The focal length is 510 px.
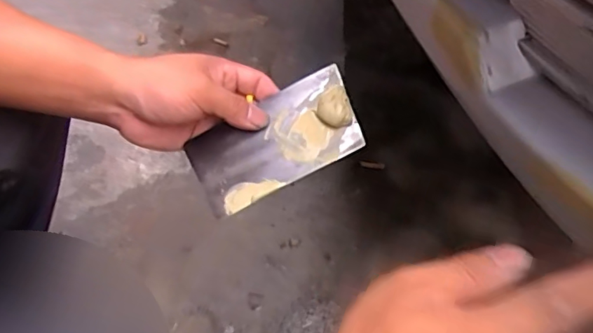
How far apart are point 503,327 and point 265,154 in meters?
0.226

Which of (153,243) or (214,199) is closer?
(214,199)

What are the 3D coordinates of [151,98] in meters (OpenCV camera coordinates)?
(-0.104, -0.048, 0.365)

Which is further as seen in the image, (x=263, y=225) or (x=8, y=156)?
(x=263, y=225)

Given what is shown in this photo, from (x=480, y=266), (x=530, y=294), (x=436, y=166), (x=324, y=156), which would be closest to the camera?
(x=530, y=294)

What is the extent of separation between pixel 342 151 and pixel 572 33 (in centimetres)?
17.8

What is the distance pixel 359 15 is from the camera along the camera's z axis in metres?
1.235

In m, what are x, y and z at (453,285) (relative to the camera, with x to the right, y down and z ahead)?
(0.074, 0.056, 0.240)

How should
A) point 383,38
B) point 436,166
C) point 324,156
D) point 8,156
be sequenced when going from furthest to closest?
point 383,38 → point 436,166 → point 8,156 → point 324,156

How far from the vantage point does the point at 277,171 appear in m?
0.394

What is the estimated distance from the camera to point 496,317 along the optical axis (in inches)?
8.73

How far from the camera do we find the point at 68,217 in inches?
31.45

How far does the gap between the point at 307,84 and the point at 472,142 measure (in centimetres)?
57.6

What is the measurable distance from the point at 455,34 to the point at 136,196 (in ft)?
2.157

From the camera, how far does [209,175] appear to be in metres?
0.401

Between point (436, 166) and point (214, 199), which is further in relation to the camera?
point (436, 166)

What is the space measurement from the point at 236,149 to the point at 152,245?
1.424 feet

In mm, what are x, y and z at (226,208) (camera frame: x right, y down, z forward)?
(-53, 32, 389)

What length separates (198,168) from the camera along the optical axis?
0.405 metres

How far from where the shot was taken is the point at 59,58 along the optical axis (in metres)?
0.368

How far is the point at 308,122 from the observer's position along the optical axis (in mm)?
404

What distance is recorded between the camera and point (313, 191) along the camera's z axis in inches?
32.78

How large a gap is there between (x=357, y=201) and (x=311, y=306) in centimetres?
20.8
